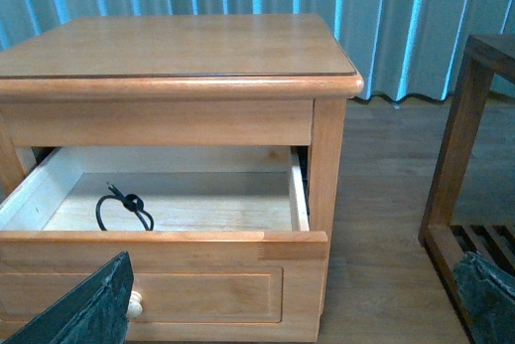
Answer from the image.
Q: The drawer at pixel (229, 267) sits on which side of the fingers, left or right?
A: left
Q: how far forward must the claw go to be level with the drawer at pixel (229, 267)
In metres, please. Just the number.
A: 0.192
